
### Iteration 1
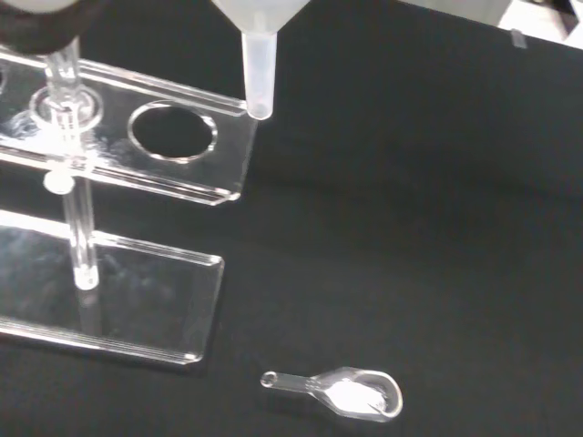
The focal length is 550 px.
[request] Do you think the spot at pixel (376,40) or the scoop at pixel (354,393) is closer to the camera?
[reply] the scoop at pixel (354,393)
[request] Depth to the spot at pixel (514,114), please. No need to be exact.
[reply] 28 inches
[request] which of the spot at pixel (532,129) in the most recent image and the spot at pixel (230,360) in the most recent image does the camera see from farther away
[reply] the spot at pixel (532,129) in the most recent image
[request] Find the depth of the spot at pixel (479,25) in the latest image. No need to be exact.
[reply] 30 inches

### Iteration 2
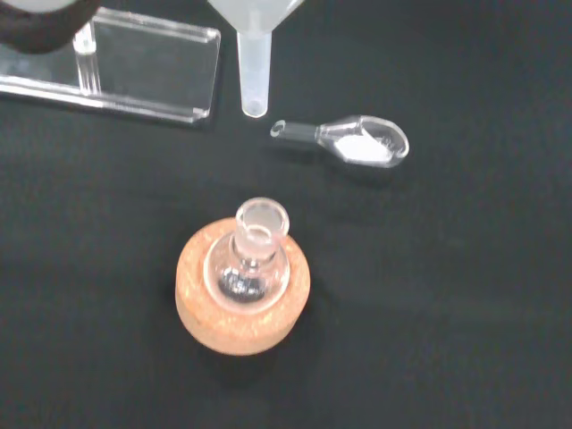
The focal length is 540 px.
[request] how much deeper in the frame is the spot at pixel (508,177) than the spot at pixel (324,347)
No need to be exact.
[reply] 4 inches
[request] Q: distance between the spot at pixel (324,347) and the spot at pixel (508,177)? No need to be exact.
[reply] 9 inches
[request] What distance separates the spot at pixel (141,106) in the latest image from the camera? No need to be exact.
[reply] 16 inches
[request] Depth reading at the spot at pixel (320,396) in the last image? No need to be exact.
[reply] 12 inches
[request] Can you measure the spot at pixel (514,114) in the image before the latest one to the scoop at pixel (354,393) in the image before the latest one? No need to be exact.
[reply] 18 inches
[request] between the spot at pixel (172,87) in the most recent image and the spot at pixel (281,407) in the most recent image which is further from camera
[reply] the spot at pixel (172,87) in the most recent image
